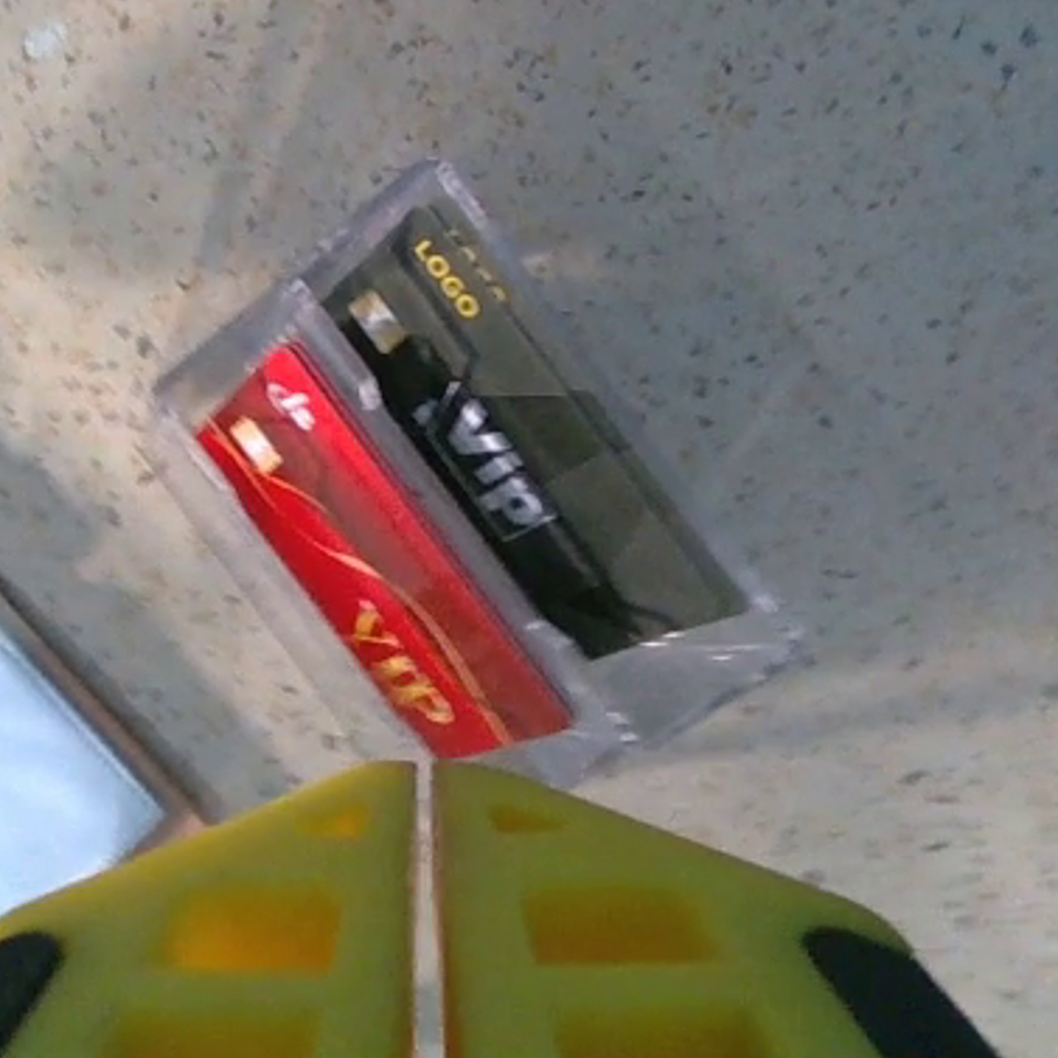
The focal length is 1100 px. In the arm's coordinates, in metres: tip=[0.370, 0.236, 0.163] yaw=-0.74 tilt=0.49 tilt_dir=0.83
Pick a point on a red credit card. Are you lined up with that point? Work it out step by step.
Red credit card: at (352, 531)
Where the gripper would land: (422, 616)
Gap right in the picture ≈ -0.013 m
Gap up in the picture ≈ 0.015 m
Picture right, in the arm's axes = (cos(yaw), sin(yaw)) = (cos(-0.74), sin(-0.74)) = (0.738, -0.674)
Picture up, in the arm's axes = (-sin(yaw), cos(yaw)) = (0.674, 0.738)
Move = gap right × picture right + gap up × picture up = -0.013 × (0.738, -0.674) + 0.015 × (0.674, 0.738) = (0.001, 0.020) m
New position = tip + move = (0.370, 0.236) + (0.001, 0.020) = (0.371, 0.256) m
Distance to move = √(0.001² + 0.020²) = 0.02002 m
Lined up (within 0.02 m)? 0.02002 ≥ 0.02, so no
